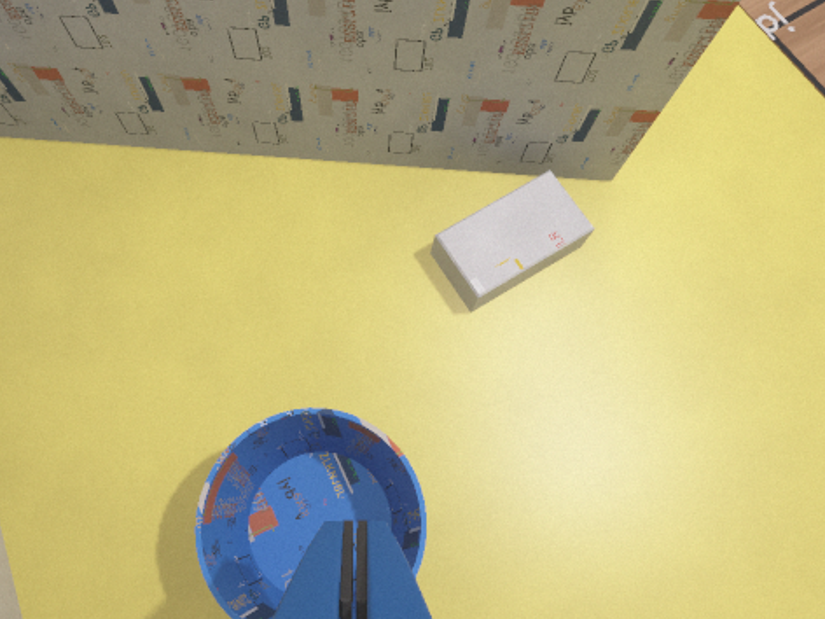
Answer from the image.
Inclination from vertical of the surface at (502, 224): 90 degrees
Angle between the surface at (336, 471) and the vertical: 90 degrees
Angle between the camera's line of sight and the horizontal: 72 degrees
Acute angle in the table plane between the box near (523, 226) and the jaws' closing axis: 32 degrees
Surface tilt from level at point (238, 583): 82 degrees
